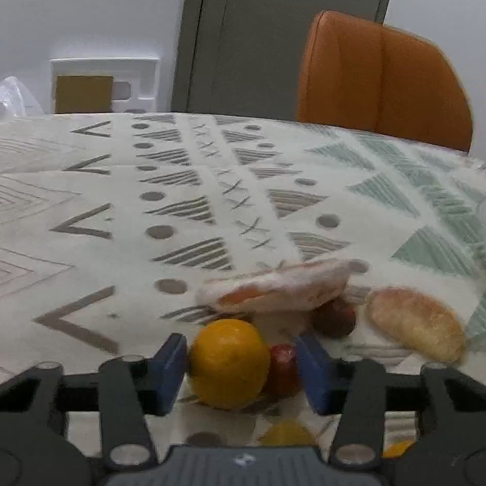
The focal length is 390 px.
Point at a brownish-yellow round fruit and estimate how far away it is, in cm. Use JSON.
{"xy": [228, 362], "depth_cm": 14.8}
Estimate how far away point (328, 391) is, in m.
0.097
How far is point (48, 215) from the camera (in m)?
0.241
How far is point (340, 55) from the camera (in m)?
0.635
